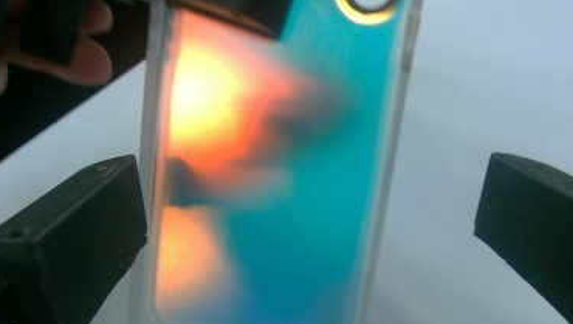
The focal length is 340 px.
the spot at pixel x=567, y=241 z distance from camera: 6.5 centimetres
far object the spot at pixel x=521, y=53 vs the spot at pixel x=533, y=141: The spot at pixel x=521, y=53
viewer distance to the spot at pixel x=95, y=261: 6.6 centimetres
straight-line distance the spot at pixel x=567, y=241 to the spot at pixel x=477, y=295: 10.0 centimetres
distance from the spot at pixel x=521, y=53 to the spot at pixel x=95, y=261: 28.3 centimetres
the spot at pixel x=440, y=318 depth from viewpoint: 14.7 centimetres
